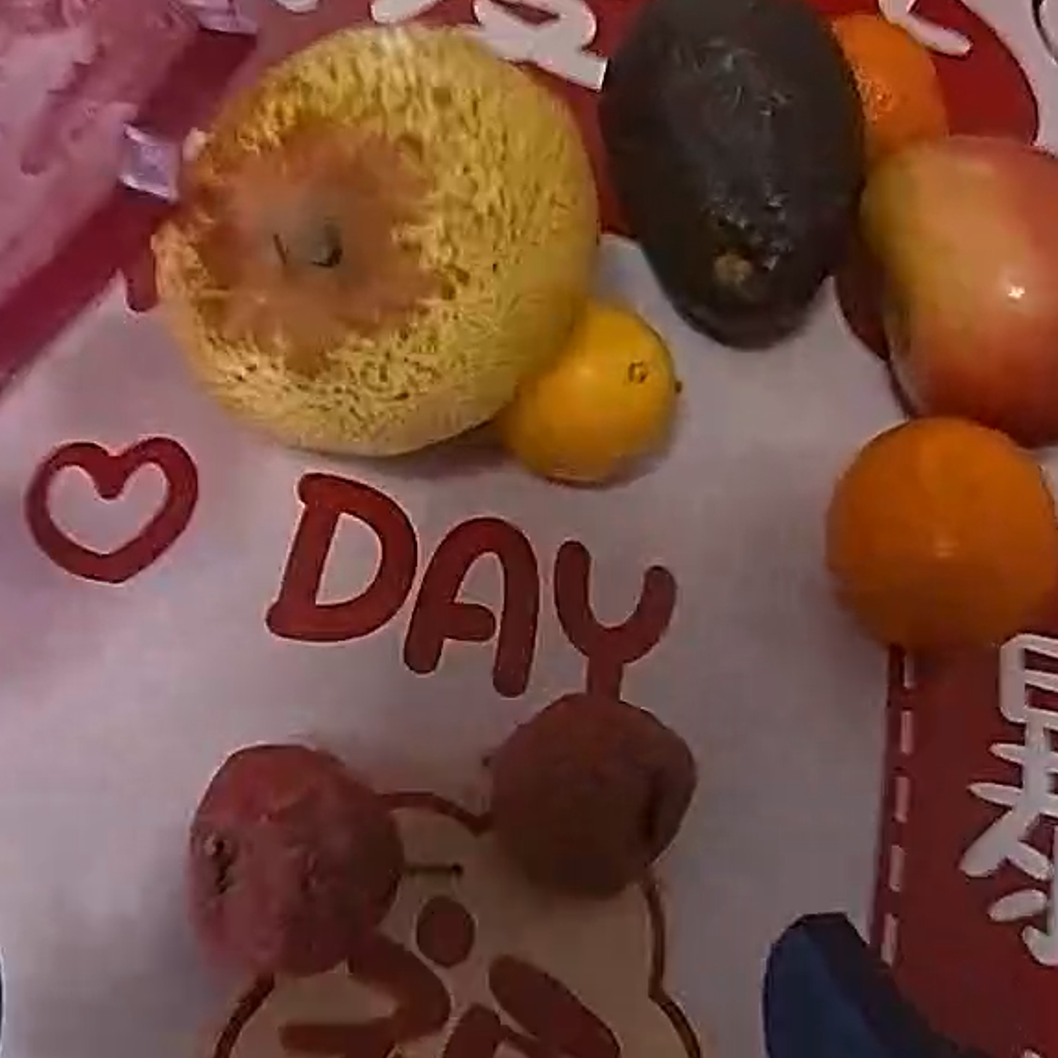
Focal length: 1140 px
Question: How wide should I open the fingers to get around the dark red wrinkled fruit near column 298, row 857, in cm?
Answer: 3.1

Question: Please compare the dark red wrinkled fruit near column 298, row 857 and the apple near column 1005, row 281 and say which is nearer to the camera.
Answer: dark red wrinkled fruit

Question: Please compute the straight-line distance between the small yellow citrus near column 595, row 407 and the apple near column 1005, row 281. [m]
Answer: 0.085

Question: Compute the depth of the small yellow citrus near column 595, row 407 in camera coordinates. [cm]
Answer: 18.3

